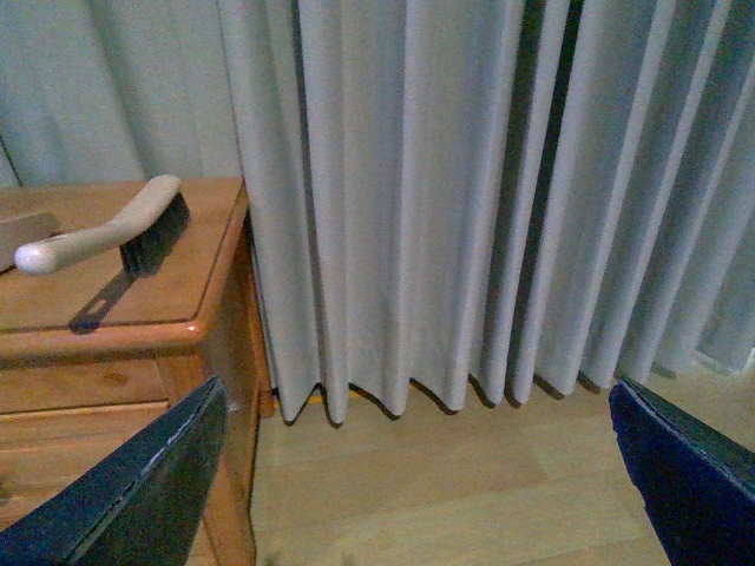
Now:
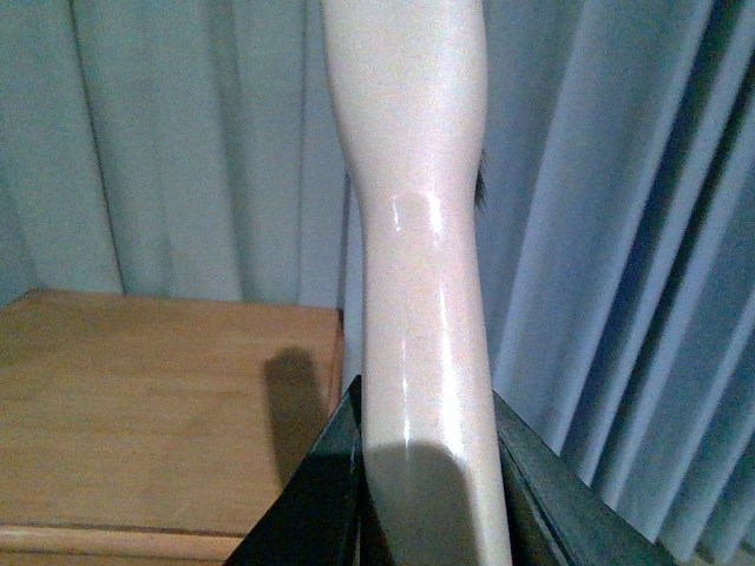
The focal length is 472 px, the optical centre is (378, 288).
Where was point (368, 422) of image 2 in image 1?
moved
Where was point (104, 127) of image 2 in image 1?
out of view
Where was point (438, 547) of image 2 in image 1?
out of view
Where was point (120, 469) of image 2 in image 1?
out of view
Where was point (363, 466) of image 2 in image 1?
on the gripper
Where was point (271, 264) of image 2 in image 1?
[166, 135]
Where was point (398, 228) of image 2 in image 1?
out of view
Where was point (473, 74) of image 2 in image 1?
out of view
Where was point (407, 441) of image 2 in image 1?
out of view
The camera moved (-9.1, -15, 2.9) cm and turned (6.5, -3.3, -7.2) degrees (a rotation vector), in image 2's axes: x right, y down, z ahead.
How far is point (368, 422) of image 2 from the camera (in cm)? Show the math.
Same point in image 1: it moved, so can't triangulate
Estimated depth ≈ 7.8 cm
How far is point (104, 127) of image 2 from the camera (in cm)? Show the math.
Same point in image 1: out of view, so can't triangulate
Estimated depth ≈ 63.2 cm
